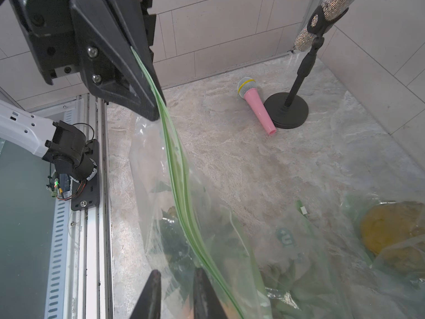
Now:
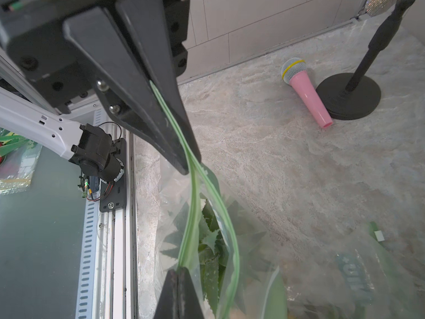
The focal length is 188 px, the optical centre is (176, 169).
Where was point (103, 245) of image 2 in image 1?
[75, 243]
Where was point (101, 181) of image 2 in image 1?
[72, 180]
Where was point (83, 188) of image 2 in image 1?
[52, 188]
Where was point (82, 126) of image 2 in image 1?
[55, 123]
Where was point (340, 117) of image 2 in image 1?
[281, 126]
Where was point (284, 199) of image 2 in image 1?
[241, 192]
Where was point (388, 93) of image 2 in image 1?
[313, 110]
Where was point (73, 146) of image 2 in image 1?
[47, 142]
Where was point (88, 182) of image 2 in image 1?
[58, 181]
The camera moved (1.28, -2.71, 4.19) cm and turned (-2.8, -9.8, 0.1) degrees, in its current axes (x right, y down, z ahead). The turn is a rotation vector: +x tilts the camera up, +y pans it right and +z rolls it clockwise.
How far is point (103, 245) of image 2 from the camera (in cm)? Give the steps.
In image 1: (75, 243)
Lens distortion: small, but non-square pixels can throw off triangulation
Estimated depth ≈ 44.7 cm
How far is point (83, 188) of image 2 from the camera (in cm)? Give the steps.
In image 1: (52, 188)
Lens distortion: small
With the camera's turn undone = (52, 188) rotated by (2.8, 9.8, -0.1) degrees = (94, 178)
Disparity in x = 94 − 83 = 11 px
Pixels from centre = 94 − 176 = -82 px
Depth = (focal length × move right − pixels from centre × move ahead) / disparity = (188 × 1.28 − (-82) × 4.19) / 11 = (240.64 − (-343.58)) / 11 = 584.22 / 11 = 53.1 cm
